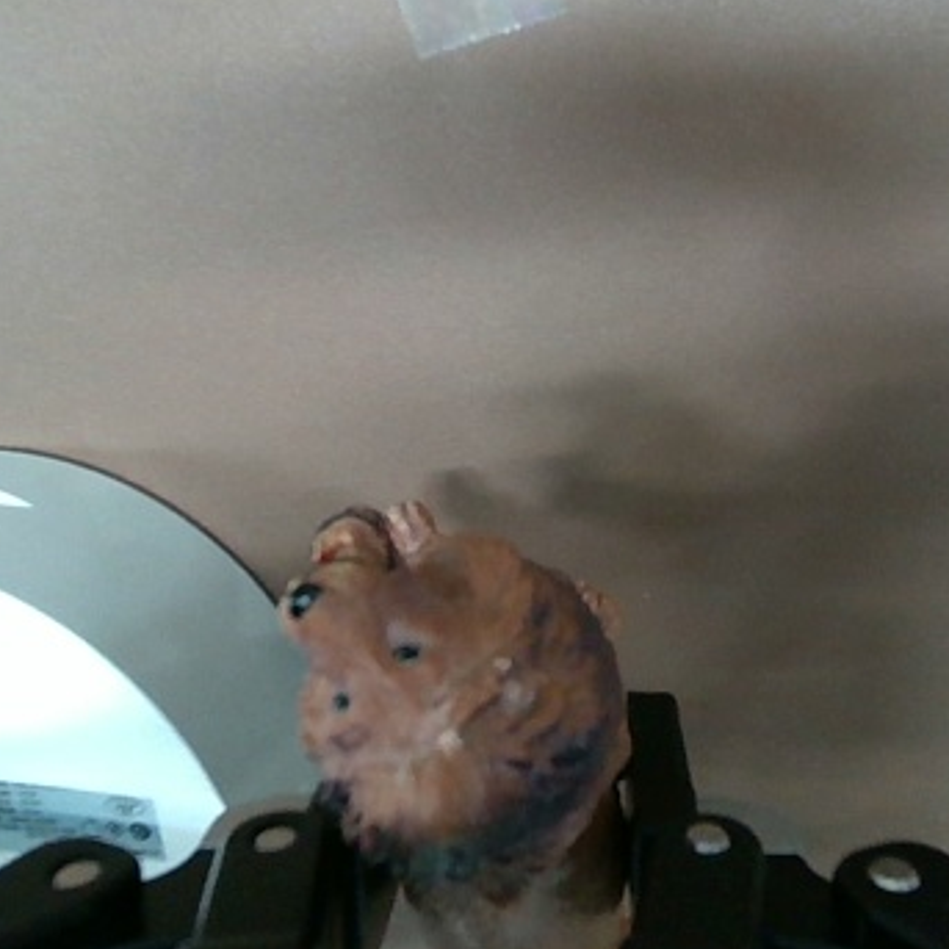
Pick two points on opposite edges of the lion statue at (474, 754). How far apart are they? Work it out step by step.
Actual size ≈ 3.7 cm
Opposite edges: (319, 782), (629, 727)
Apparent size = √((629 - 319)² + (782 - 727)²) = 315 px
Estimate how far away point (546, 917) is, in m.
0.12
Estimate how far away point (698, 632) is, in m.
0.18
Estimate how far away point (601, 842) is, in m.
0.13
